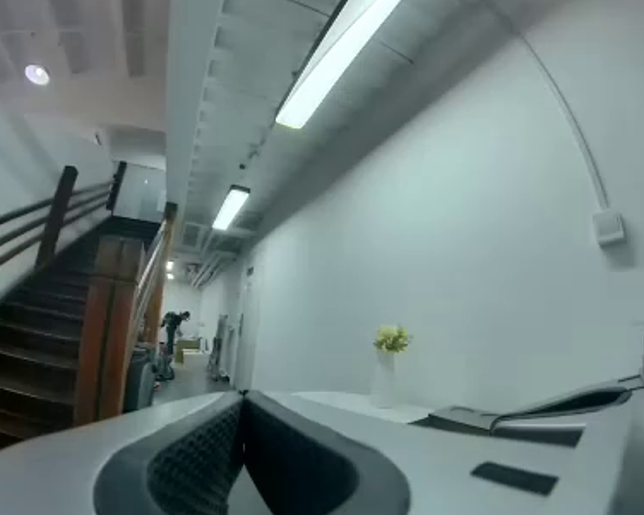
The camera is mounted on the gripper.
Measured from the camera, the spot at 441,260 is 3.8 feet away.
The spot at 237,55 and the spot at 471,281 sit about 5.8 feet from each other.
Looking through the camera, the spot at 471,281 is about 3.4 feet away.
The estimated depth of the spot at 237,55 from the camera is 4.4 feet.
